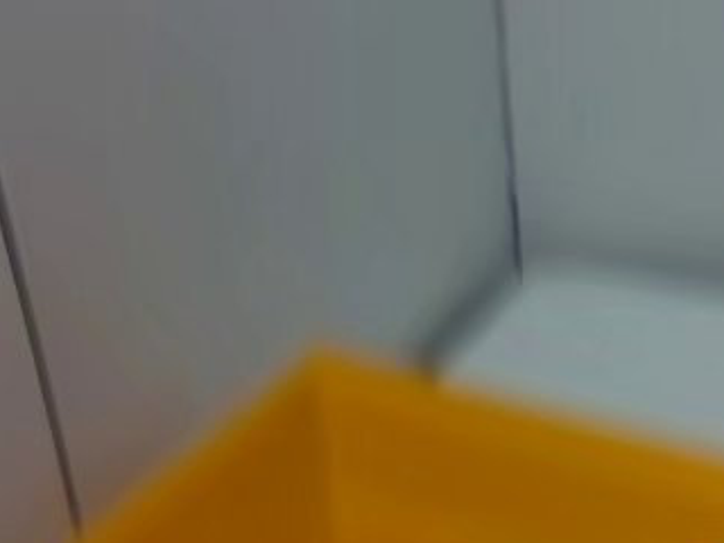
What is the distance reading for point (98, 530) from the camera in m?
0.440

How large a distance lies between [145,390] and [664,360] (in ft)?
0.966

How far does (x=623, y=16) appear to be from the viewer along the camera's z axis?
754mm

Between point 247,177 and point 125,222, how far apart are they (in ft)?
0.260

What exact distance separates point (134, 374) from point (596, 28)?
14.31 inches

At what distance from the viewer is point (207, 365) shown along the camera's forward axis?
0.573 meters

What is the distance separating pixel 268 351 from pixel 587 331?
20.9cm

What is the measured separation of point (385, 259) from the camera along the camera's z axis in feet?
2.290

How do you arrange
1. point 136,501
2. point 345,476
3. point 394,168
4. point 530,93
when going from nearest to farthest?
point 136,501, point 345,476, point 394,168, point 530,93

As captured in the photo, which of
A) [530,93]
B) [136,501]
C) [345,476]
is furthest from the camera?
[530,93]

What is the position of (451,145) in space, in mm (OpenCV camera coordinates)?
(49, -69, 748)

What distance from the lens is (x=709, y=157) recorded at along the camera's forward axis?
2.532 ft

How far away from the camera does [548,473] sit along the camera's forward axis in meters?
0.479

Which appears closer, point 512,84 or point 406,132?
point 406,132

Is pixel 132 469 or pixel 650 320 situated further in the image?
pixel 650 320

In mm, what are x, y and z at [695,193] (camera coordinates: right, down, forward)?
(191, -45, 786)

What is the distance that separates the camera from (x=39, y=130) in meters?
0.468

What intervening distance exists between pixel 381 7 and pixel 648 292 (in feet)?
0.770

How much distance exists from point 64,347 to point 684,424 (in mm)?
312

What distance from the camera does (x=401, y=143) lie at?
0.696 metres

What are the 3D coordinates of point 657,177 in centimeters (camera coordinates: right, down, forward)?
(17.0, -5.4, 79.2)

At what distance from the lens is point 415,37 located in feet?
2.279
